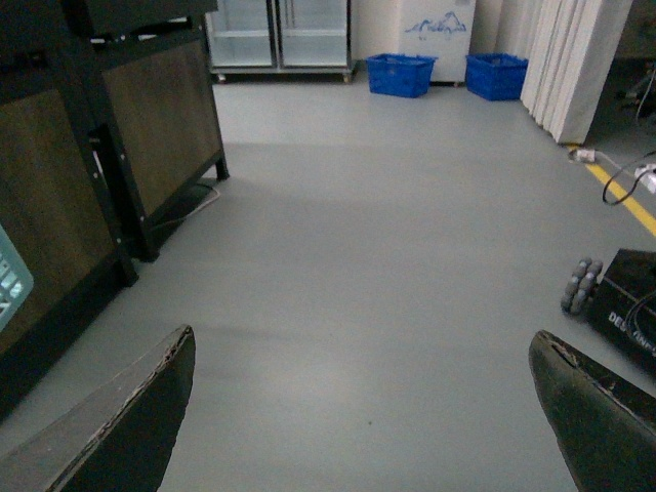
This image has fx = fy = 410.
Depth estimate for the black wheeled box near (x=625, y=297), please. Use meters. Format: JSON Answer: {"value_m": 0.822}
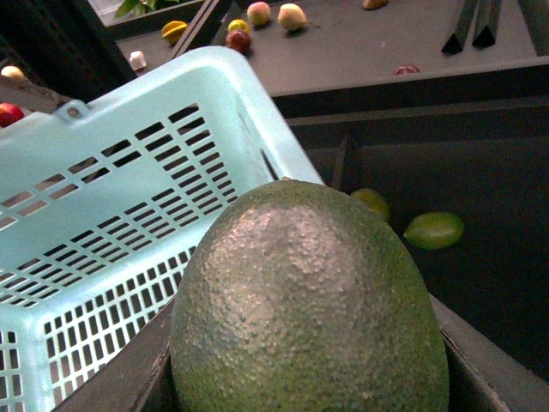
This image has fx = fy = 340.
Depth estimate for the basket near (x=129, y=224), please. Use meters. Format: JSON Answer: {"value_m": 0.342}
